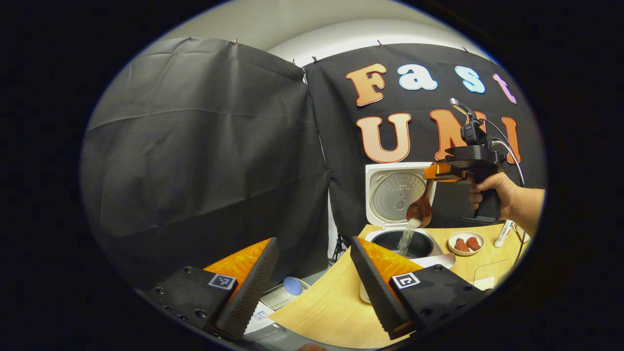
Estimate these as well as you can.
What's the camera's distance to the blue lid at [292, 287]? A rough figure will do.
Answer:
32 in.
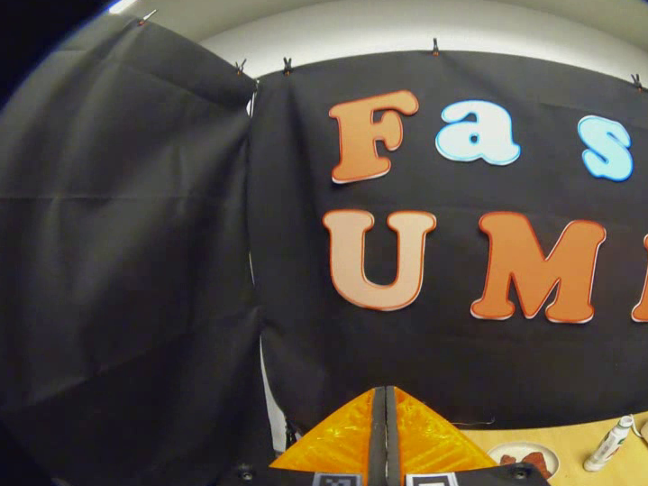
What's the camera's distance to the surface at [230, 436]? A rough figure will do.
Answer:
30 in.
